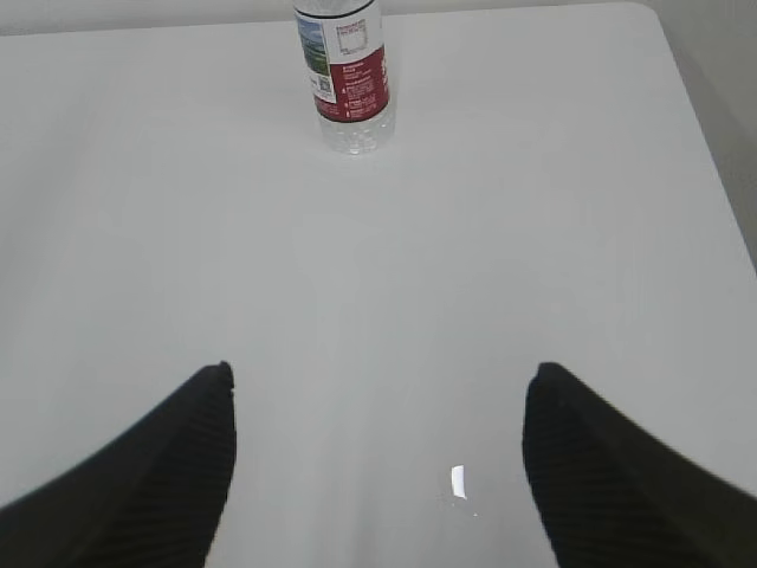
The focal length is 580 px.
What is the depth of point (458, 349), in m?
0.372
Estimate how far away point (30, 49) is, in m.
0.658
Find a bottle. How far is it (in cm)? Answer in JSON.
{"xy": [340, 30], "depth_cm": 40.7}
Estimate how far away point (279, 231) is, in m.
0.451
